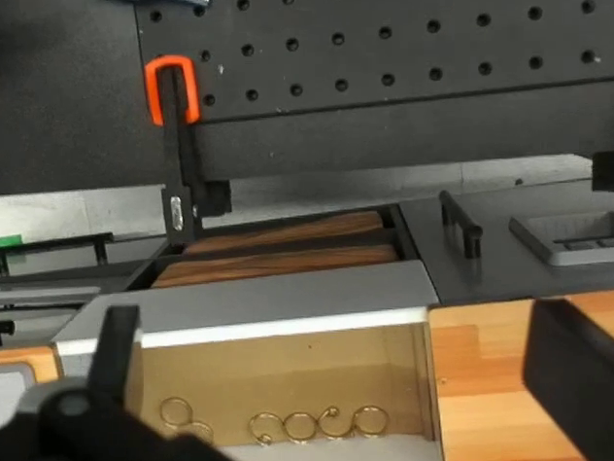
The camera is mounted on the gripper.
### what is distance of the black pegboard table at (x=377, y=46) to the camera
The depth is 0.438 meters.

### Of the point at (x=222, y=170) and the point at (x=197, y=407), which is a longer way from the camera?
Probably the point at (x=197, y=407).

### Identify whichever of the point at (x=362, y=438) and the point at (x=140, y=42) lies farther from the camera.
My answer is the point at (x=362, y=438).

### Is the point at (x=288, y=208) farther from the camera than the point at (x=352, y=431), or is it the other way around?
It would be the point at (x=288, y=208).

